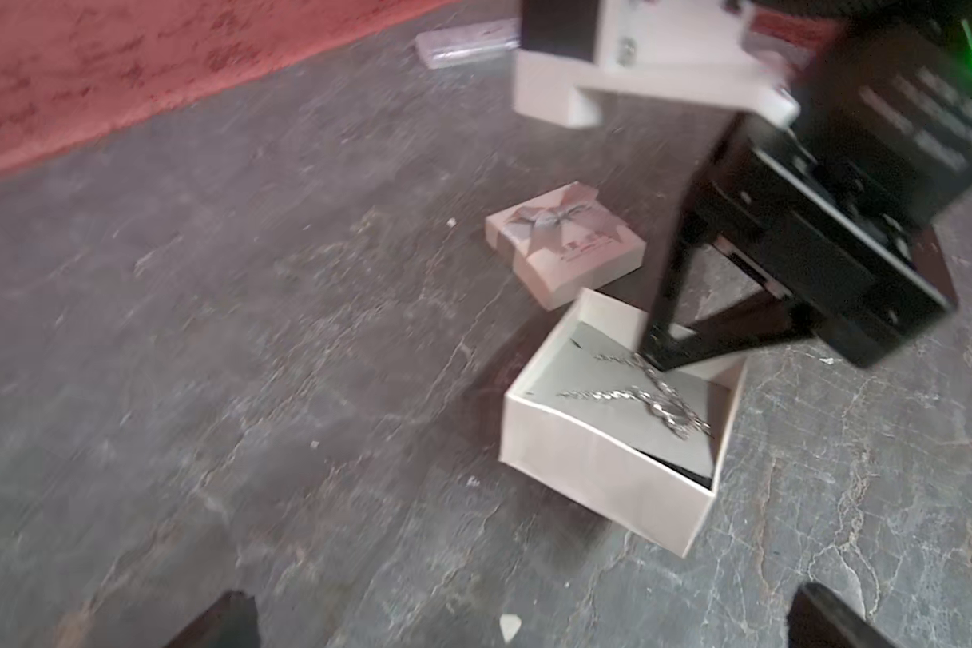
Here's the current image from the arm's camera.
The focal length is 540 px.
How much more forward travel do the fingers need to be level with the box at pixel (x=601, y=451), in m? about 0.078 m
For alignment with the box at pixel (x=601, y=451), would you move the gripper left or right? right
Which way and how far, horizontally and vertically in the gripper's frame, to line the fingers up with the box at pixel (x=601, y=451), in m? right: 0.026 m, then down: 0.032 m
